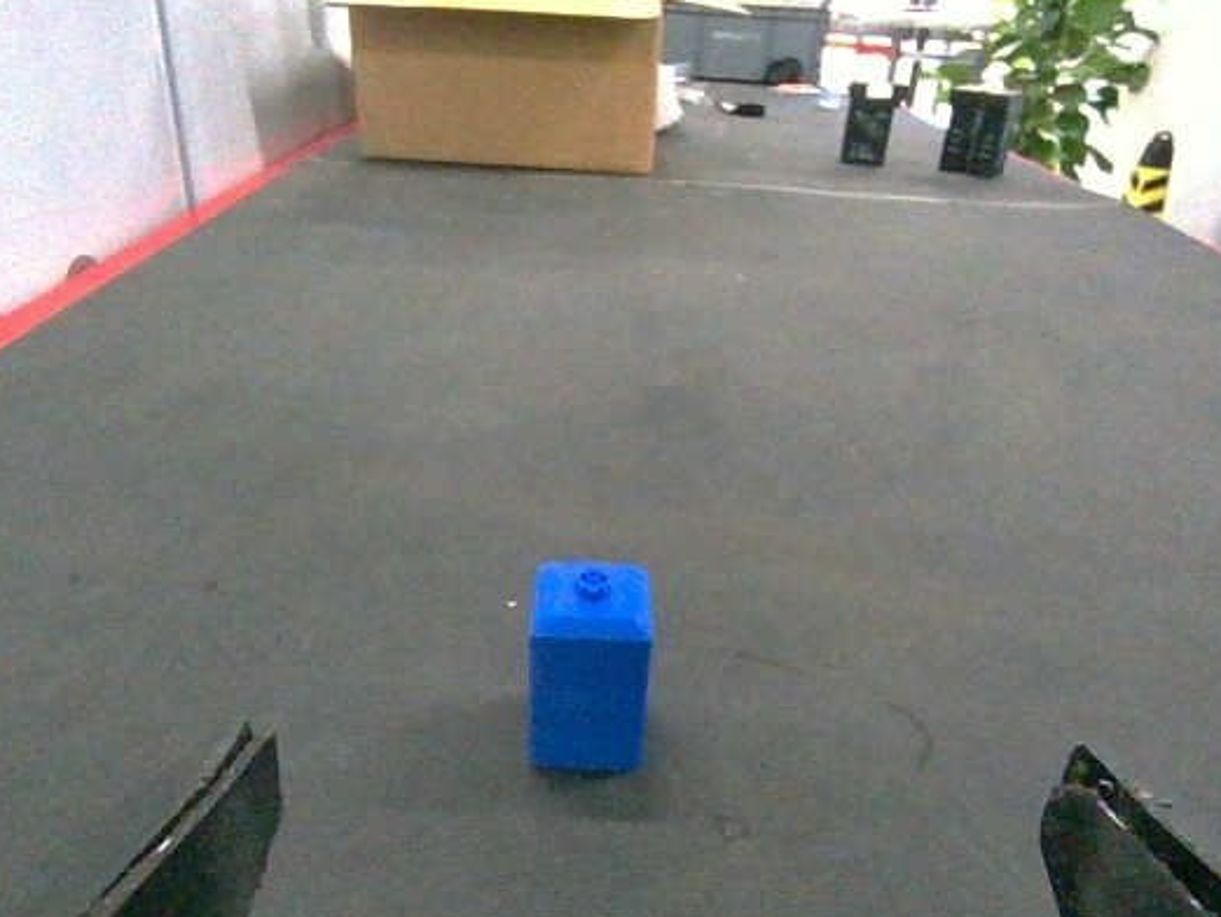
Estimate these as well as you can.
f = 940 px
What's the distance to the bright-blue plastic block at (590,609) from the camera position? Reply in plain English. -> Relative to the camera, the bright-blue plastic block at (590,609) sits at a depth of 35.0 cm.
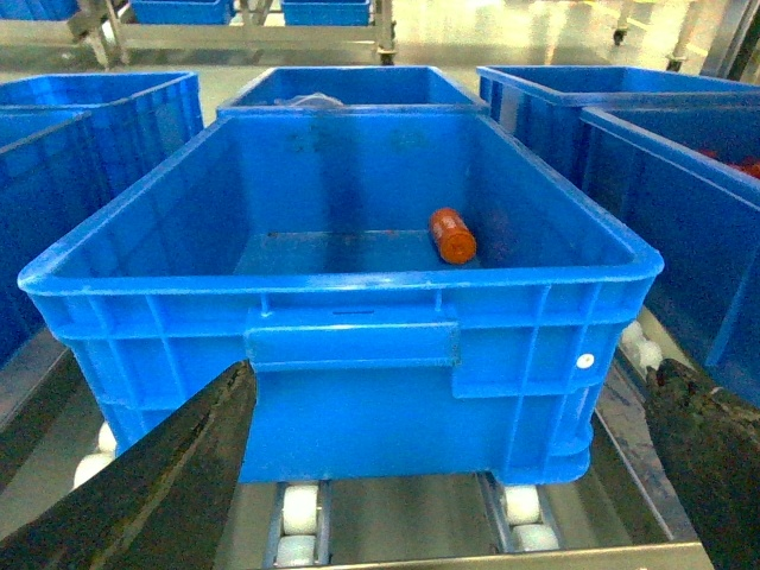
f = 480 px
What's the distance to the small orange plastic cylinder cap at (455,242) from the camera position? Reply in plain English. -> Relative to the camera, the small orange plastic cylinder cap at (455,242) sits at a depth of 55.4 cm.
